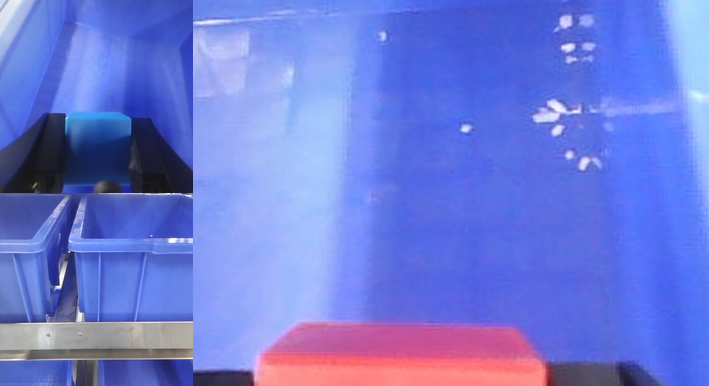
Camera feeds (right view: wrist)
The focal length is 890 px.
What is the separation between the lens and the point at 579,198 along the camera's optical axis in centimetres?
42.9

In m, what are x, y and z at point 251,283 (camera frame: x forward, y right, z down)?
(0.410, -0.093, 0.042)

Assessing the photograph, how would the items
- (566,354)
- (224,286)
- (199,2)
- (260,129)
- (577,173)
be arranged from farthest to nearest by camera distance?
(199,2)
(260,129)
(577,173)
(224,286)
(566,354)

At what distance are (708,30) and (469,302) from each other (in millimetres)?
181

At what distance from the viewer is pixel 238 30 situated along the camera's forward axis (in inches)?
20.14

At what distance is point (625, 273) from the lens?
39.6cm

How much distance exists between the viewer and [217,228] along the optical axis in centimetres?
43.0

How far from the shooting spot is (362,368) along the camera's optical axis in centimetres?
9.8

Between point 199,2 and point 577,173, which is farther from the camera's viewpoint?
point 199,2

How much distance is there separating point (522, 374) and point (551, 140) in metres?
0.36

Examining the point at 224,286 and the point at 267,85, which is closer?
the point at 224,286

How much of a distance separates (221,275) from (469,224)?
120 mm

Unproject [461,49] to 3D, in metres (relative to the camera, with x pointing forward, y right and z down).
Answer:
(0.492, 0.006, -0.080)

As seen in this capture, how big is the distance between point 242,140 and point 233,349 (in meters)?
0.12

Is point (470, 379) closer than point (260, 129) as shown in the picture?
Yes

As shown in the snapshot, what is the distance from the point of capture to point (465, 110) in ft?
1.53

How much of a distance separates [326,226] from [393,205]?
0.111 ft

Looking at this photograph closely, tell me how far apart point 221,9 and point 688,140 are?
1.131ft

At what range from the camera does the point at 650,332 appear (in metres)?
0.35

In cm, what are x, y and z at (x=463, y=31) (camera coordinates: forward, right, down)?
(50.1, 0.7, -9.1)

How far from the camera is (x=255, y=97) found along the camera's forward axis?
48.0 centimetres

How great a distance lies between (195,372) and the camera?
0.346 feet

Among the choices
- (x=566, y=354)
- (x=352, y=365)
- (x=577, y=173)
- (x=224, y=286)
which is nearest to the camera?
(x=352, y=365)
